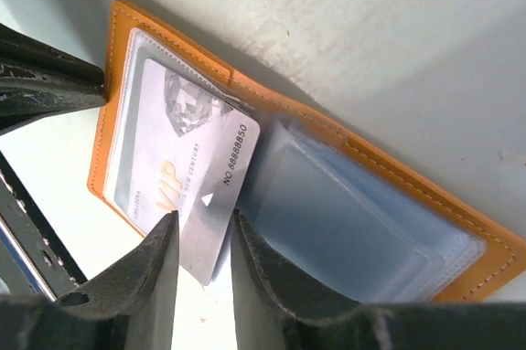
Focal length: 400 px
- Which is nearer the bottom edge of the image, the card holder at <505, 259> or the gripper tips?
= the card holder at <505, 259>
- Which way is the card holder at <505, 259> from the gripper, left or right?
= right
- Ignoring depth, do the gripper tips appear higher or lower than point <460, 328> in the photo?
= higher
